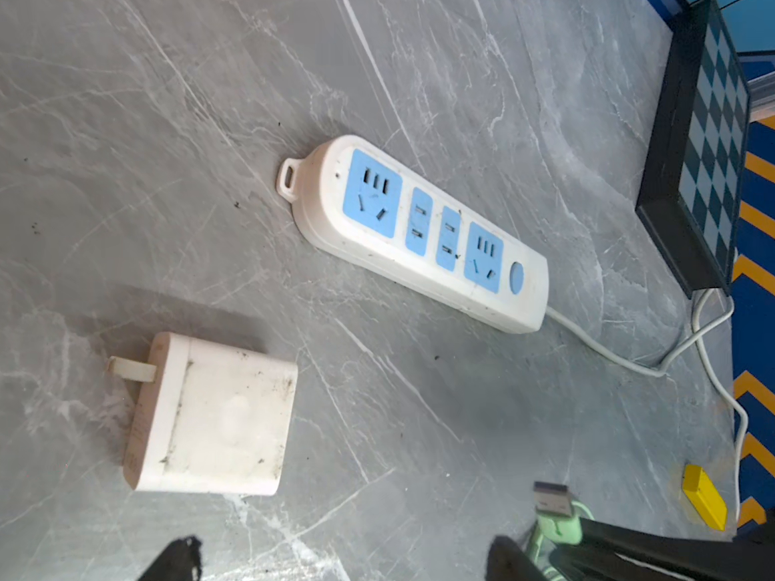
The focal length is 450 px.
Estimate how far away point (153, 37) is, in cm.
19.7
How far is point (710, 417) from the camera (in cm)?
55.6
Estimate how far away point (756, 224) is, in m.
0.674
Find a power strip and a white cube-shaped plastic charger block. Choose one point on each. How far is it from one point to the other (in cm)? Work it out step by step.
Power strip: at (368, 211), depth ≈ 22.4 cm
White cube-shaped plastic charger block: at (213, 409), depth ≈ 17.1 cm
Offset across the image ≈ 10.2 cm
Depth offset = 22.4 − 17.1 = 5.3 cm
Total distance = √(offset across the image² + depth offset²) = √(10.2² + 5.3²) = 11.5 cm
